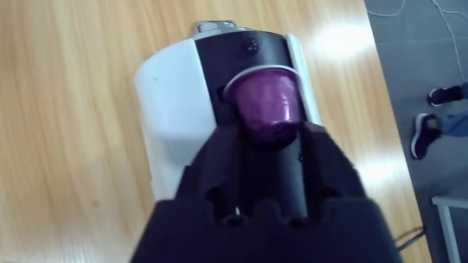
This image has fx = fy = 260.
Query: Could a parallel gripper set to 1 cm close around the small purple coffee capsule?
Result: no
